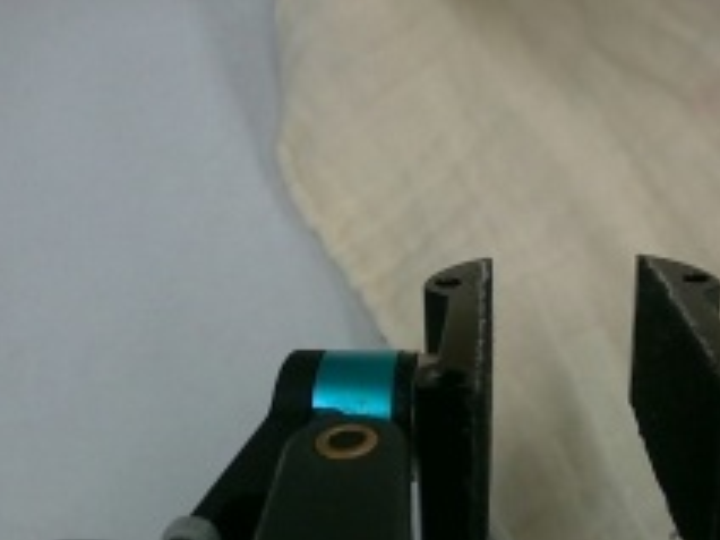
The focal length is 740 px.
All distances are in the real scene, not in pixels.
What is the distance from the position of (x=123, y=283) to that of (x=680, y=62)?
12.7 centimetres

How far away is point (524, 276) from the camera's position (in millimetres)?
137

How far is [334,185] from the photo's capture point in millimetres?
159

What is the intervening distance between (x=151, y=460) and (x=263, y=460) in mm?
69

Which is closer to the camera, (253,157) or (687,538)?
(687,538)

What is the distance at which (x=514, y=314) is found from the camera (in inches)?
5.27

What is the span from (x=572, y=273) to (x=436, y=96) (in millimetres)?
55

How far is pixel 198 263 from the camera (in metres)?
0.157

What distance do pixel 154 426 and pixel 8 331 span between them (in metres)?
0.040

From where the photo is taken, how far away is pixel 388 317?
0.140 meters

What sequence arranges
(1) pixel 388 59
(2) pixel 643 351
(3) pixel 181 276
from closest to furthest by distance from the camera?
(2) pixel 643 351 → (3) pixel 181 276 → (1) pixel 388 59

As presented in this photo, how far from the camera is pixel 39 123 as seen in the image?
18.9 centimetres

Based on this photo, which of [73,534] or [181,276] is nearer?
[73,534]

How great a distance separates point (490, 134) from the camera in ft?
0.515

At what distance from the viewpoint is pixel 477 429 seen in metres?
0.072

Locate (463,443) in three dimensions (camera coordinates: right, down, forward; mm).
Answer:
(10, 17, 71)

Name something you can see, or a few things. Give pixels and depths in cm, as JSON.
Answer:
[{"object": "flat cloth", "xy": [718, 93], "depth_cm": 15.0}]

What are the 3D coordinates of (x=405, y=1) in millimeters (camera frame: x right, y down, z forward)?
(12, -66, 185)
